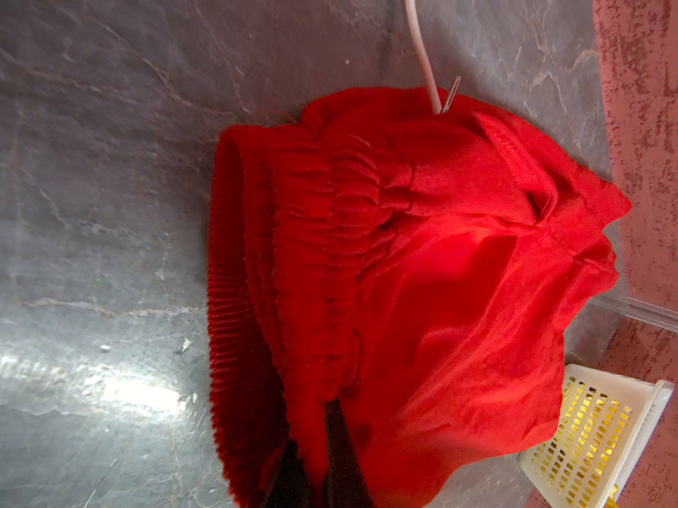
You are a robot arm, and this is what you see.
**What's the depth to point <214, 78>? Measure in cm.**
11.0 centimeters

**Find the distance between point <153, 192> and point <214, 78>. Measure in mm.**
49 millimeters

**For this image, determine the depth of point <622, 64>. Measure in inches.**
12.7 inches

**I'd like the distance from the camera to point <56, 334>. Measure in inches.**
4.0 inches

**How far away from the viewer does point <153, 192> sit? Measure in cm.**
10.8 centimeters

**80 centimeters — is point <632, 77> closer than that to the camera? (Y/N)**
Y

